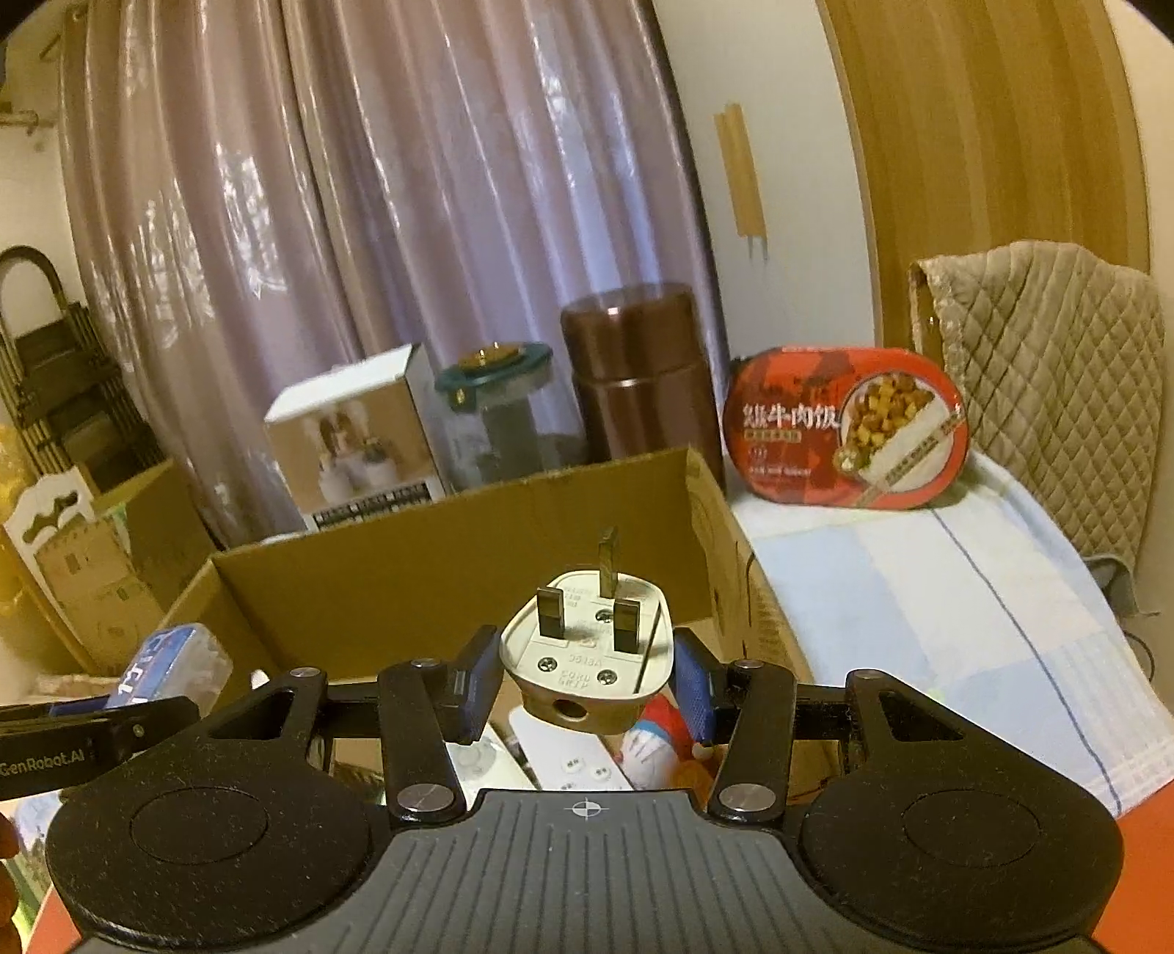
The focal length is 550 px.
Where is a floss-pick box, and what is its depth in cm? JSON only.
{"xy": [165, 663], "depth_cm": 18.4}
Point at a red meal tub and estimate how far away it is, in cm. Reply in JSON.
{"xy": [844, 430], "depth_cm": 40.3}
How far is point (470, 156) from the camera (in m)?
1.063
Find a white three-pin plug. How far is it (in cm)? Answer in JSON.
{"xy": [587, 652], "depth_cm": 13.2}
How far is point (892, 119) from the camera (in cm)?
35.8
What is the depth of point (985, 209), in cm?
38.8
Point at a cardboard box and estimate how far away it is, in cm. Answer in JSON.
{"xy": [454, 557], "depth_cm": 32.2}
